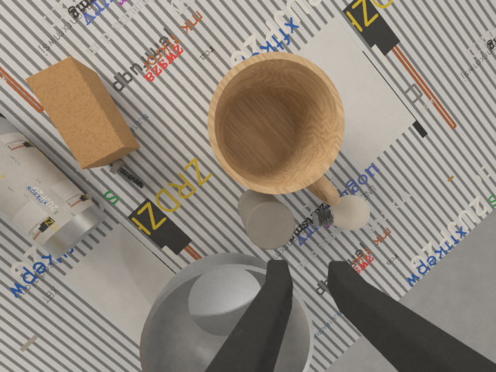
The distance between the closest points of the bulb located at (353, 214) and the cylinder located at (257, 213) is 37 mm.
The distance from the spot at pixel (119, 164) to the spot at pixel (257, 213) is 143 mm.
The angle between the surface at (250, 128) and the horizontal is 0 degrees.
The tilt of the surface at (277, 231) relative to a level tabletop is 0 degrees.
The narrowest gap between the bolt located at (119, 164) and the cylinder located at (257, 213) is 92 mm.
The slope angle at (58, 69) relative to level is 0 degrees.
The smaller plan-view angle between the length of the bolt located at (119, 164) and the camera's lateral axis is 39 degrees.
